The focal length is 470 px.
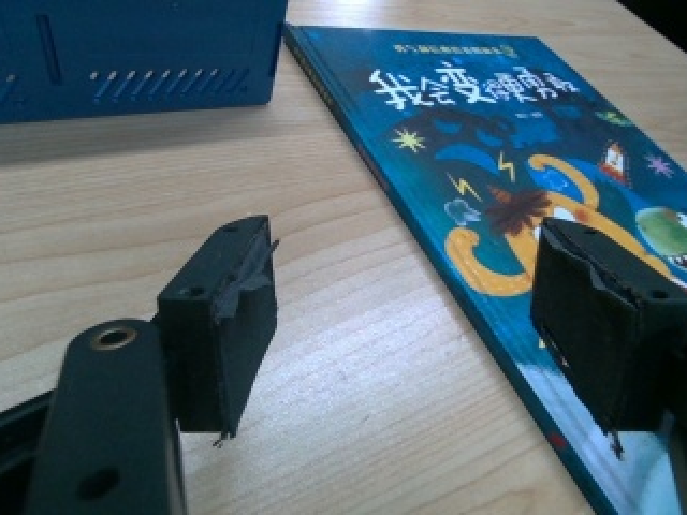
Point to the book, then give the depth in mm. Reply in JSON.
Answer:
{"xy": [567, 181], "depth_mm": 239}

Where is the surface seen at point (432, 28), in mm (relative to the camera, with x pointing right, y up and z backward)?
(64, 164, -330)

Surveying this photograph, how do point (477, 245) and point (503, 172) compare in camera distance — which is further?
point (503, 172)

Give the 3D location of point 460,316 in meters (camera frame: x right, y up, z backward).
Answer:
(0.045, -0.023, -0.177)

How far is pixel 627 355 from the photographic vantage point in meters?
0.07

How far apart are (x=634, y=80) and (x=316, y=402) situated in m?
0.41

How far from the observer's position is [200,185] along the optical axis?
183 millimetres

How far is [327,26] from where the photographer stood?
0.892 feet

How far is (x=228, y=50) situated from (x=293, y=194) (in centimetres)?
6.5

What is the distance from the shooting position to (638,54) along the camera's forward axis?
1.419 feet

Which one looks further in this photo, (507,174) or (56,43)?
(507,174)

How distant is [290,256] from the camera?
6.83 inches

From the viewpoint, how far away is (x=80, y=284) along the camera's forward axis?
147 millimetres

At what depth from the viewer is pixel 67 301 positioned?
0.14 m

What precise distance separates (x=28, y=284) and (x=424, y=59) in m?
0.23

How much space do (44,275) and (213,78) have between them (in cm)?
10.4

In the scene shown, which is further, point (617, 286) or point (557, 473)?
point (557, 473)

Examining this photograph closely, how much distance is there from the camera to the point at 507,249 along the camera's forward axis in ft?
0.64
